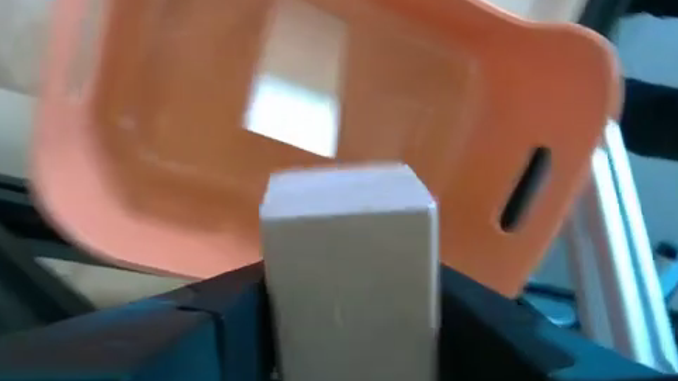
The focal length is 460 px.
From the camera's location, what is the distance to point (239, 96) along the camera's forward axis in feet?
0.545

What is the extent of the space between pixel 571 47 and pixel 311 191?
109 mm

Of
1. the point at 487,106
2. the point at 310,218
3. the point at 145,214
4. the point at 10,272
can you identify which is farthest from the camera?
the point at 487,106

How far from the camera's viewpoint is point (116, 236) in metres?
0.129

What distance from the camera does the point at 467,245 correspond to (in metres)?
0.181

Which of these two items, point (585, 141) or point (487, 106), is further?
point (487, 106)

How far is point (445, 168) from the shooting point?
192 millimetres

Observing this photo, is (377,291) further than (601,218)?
No

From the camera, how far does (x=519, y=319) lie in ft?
0.249

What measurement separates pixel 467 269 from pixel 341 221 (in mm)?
115

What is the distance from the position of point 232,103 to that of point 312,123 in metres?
0.031

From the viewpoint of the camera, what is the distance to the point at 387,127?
0.185 m

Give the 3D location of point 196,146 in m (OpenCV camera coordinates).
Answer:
(-0.053, -0.016, 0.165)

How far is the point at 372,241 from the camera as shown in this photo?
0.256 ft

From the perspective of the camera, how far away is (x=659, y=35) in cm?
24.6

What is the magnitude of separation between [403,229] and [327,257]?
14mm

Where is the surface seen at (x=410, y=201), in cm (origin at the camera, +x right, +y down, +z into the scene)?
(1.2, 0.2, 8.0)
